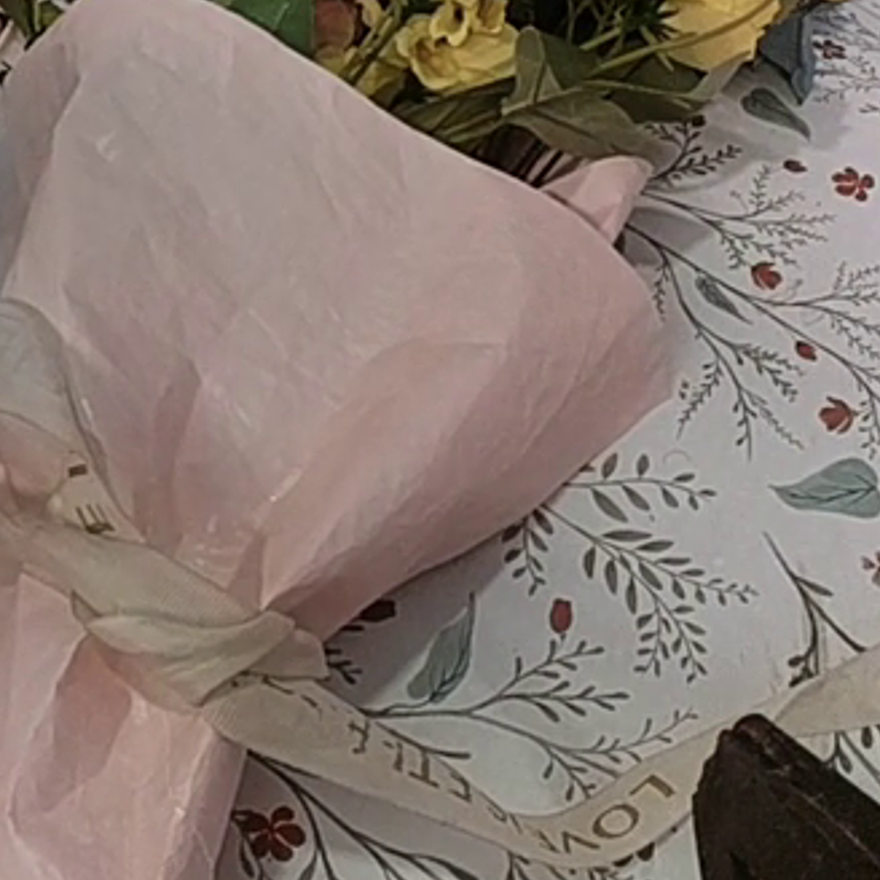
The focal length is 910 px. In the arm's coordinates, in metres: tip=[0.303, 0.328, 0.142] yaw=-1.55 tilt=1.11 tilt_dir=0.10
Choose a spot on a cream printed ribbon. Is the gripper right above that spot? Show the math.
Cream printed ribbon: at (210, 658)
Where the gripper would land: (435, 858)
Gap right in the picture ~ -0.032 m
Gap up in the picture ~ 0.033 m
Picture right, in the arm's axes = (cos(yaw), sin(yaw)) = (cos(-1.55), sin(-1.55)) = (0.021, -1.000)
Picture up, in the arm's axes = (-sin(yaw), cos(yaw)) = (1.000, 0.021)
Move = gap right * picture right + gap up * picture up = -0.032 * (0.021, -1.000) + 0.033 * (1.000, 0.021) = (0.032, 0.033) m
Goal = tip + move = (0.303, 0.328) + (0.032, 0.033) = (0.335, 0.361) m
Distance to move = sqrt(0.032**2 + 0.033**2) = 0.046 m
Lined up (within 0.02 m)? 0.046 >= 0.02, so no
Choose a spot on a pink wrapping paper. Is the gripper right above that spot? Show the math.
Pink wrapping paper: at (350, 350)
Where the gripper would land: (435, 858)
Gap right in the picture ~ -0.007 m
Gap up in the picture ~ 0.111 m
Picture right, in the arm's axes = (cos(yaw), sin(yaw)) = (cos(-1.55), sin(-1.55)) = (0.021, -1.000)
Picture up, in the arm's axes = (-sin(yaw), cos(yaw)) = (1.000, 0.021)
Move = gap right * picture right + gap up * picture up = -0.007 * (0.021, -1.000) + 0.111 * (1.000, 0.021) = (0.111, 0.009) m
Goal = tip + move = (0.303, 0.328) + (0.111, 0.009) = (0.414, 0.337) m
Distance to move = sqrt(0.111**2 + 0.009**2) = 0.111 m
Lined up (within 0.02 m)? 0.111 >= 0.02, so no
